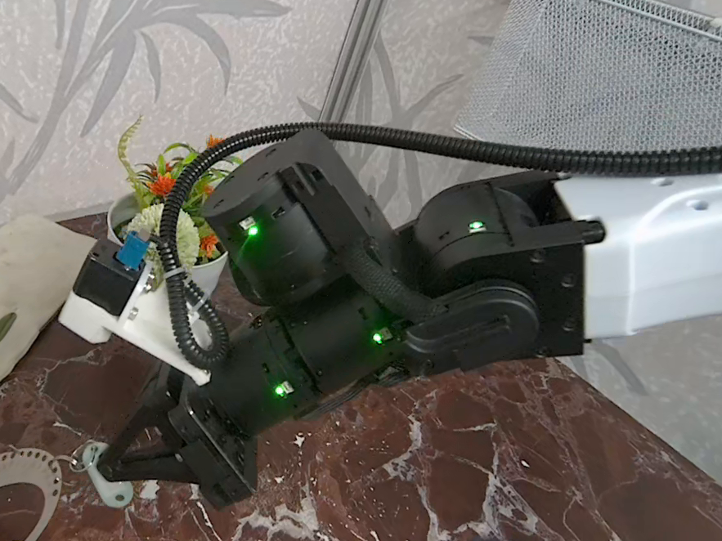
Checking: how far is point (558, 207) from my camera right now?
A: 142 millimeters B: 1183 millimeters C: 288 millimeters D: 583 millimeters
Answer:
C
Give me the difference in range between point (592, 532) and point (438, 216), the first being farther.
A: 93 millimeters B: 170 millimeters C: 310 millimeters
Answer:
C
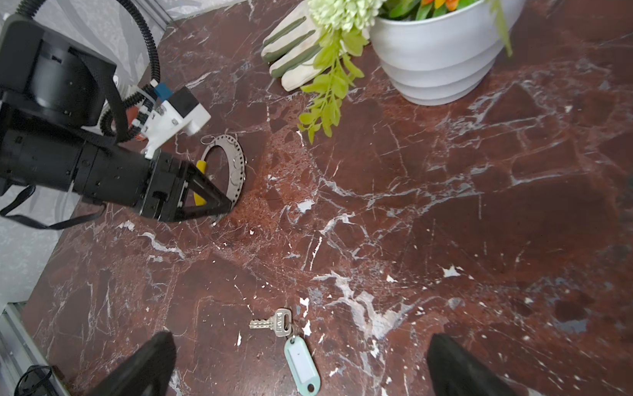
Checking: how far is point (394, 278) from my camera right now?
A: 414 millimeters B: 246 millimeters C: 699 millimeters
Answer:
B
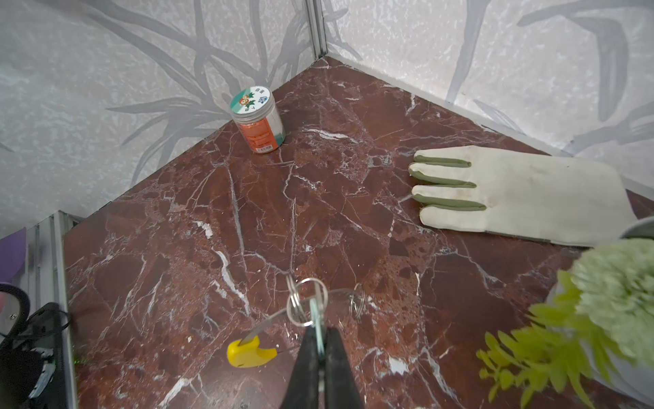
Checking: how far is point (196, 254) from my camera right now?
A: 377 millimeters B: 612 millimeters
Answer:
A
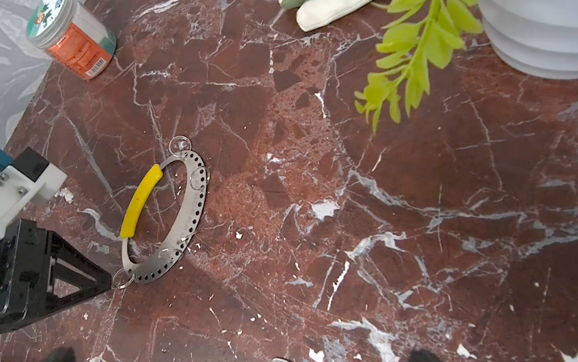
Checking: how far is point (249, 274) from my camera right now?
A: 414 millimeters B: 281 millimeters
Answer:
B
